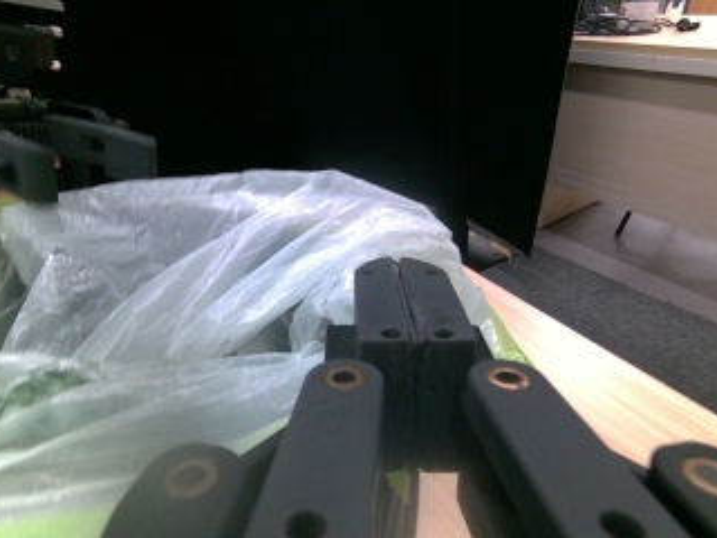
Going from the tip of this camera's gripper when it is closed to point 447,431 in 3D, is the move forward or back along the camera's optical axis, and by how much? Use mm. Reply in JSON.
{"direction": "back", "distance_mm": 31}

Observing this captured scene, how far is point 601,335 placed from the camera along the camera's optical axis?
1443 mm

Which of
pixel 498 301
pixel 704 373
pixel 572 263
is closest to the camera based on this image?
pixel 498 301

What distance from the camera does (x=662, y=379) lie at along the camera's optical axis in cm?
128.1

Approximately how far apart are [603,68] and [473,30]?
42.8 centimetres

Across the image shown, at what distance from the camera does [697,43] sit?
4.296 feet

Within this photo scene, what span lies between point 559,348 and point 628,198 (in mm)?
1314

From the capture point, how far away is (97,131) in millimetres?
250

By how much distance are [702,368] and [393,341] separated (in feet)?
5.07

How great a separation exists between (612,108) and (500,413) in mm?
1721

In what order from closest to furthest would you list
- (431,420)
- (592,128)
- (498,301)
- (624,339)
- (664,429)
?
(431,420), (664,429), (498,301), (624,339), (592,128)

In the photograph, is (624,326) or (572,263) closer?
(624,326)

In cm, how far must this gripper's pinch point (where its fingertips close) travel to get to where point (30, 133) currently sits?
24.8

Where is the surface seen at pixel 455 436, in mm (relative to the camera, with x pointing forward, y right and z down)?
(80, 16, 27)

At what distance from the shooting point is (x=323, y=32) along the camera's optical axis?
1.39 meters

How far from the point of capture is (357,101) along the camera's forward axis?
1555mm

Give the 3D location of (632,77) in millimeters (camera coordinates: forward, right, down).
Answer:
(1422, 804, -561)

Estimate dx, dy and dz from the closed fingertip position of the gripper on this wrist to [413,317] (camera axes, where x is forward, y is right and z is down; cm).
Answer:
(-2.4, 0.2, 0.3)

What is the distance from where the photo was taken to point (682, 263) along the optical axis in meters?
1.71

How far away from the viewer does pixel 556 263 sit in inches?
70.46

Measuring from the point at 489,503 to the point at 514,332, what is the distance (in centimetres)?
48.6

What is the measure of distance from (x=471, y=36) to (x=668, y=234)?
1.11 meters

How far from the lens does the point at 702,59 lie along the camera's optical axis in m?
1.25

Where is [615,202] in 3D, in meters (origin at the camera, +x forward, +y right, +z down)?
(1.633, 0.860, -0.222)

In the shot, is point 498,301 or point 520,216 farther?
point 520,216

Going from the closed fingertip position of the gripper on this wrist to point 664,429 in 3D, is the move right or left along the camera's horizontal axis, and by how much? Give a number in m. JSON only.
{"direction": "right", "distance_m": 0.249}

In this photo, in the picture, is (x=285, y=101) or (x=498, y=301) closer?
(x=498, y=301)
